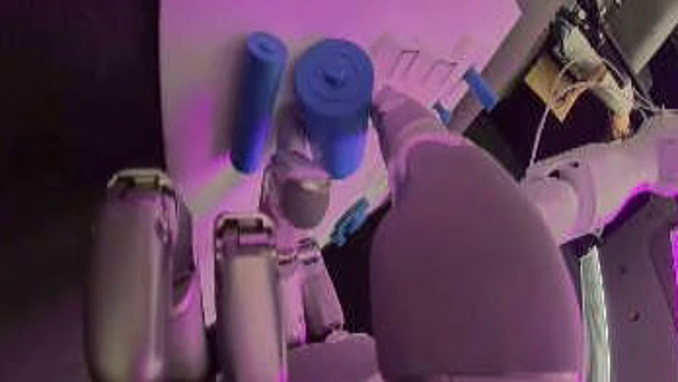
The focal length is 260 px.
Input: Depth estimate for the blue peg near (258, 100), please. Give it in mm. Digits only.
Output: 86
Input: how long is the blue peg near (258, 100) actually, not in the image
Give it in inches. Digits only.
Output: 1.8
